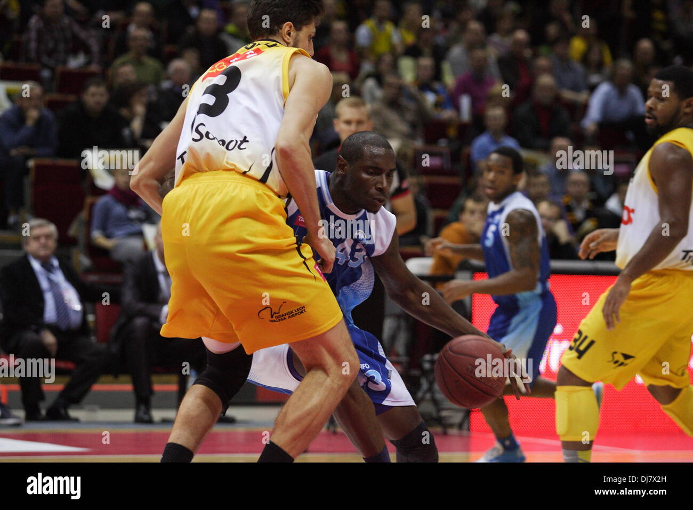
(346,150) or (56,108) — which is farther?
(56,108)

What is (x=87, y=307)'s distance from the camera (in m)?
9.00

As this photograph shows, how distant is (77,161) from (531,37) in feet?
27.9

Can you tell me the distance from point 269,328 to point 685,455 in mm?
3702

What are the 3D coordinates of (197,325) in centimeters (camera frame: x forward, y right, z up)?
(322, -53, -25)

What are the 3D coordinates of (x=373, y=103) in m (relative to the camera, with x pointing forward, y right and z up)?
(10.76, 0.32, 1.79)

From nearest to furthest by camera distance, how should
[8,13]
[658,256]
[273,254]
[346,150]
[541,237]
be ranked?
[273,254], [346,150], [658,256], [541,237], [8,13]

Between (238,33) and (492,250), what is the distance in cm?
702

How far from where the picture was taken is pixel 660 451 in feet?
19.3

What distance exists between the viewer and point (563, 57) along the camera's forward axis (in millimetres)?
13430

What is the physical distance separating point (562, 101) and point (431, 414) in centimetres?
710

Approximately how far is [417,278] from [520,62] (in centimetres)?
984

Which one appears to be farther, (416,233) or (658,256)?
(416,233)

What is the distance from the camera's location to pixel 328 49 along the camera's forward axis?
11602 mm

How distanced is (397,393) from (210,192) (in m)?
1.17

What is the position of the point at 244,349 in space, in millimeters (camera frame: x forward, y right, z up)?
(3180, -356, -330)

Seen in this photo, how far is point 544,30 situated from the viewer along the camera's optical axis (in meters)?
14.9

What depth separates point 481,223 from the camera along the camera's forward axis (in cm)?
804

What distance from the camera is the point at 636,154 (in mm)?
12242

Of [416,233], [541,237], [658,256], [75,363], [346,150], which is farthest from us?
[416,233]

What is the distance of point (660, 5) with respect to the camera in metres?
16.0

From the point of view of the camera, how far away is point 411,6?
527 inches

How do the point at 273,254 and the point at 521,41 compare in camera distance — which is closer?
the point at 273,254
